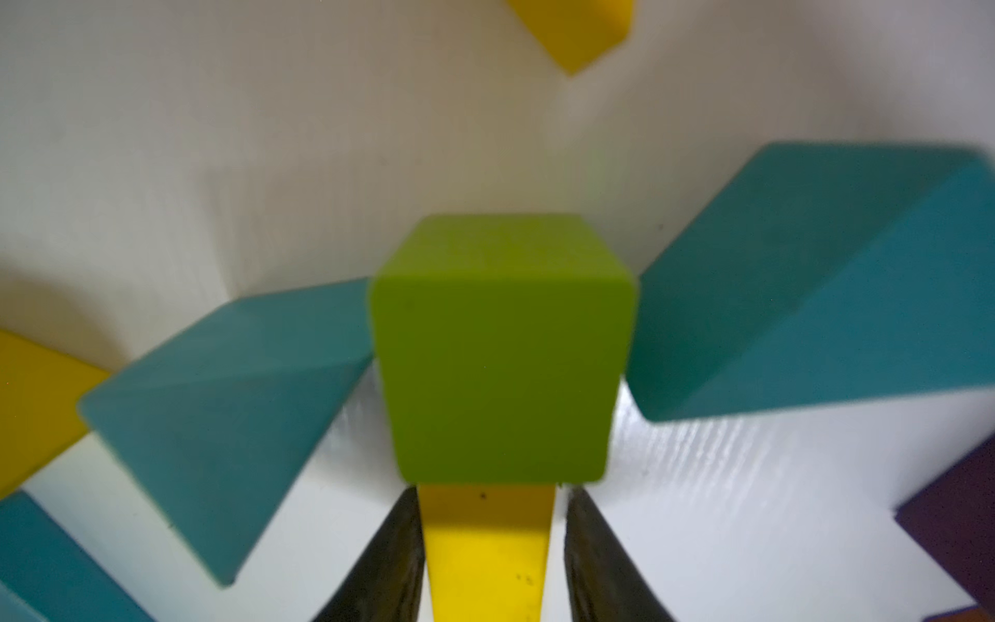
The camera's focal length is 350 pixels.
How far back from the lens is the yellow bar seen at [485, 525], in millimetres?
75 millimeters

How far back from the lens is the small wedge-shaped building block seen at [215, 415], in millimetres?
46 millimeters

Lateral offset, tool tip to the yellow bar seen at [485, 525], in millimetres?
left: 3 millimeters

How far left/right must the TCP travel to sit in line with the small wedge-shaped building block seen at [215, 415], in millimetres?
left: 38 millimeters

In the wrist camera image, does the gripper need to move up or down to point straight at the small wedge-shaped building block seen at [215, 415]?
up

